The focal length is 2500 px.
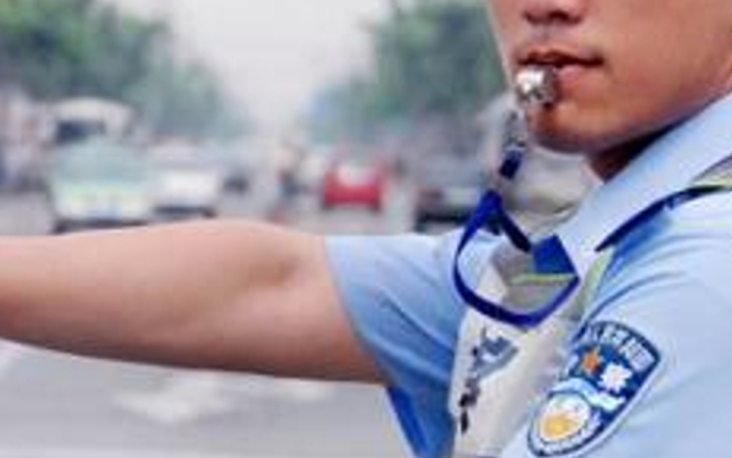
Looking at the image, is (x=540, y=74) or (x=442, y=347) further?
(x=442, y=347)

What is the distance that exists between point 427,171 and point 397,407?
4475cm

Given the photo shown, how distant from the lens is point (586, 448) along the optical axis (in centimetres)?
156

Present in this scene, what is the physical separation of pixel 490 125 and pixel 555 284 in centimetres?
6407

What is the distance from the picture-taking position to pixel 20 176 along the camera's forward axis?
7267cm

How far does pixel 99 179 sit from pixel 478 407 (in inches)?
1421

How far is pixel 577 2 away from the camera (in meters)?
1.75

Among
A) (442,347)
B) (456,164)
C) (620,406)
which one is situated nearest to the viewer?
(620,406)

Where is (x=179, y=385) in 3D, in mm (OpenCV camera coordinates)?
(-1188, 997, 15963)

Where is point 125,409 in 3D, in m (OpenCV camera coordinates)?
(-1.39, 1.05, 14.51)

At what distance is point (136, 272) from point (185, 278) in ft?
0.15

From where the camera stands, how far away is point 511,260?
1962 mm

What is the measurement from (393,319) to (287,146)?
46.9m

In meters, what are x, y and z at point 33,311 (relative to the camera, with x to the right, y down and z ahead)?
(-0.29, 0.07, 2.18)

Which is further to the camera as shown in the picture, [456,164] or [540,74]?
[456,164]

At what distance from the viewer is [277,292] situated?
7.36 ft

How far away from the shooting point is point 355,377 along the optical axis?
2.28 meters

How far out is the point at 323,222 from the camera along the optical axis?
170ft

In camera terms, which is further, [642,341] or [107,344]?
[107,344]

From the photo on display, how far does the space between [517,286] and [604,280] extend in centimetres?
23

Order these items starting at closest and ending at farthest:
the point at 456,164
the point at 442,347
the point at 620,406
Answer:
1. the point at 620,406
2. the point at 442,347
3. the point at 456,164

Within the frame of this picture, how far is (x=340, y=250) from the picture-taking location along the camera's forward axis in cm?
226

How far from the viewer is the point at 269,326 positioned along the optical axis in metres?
2.24
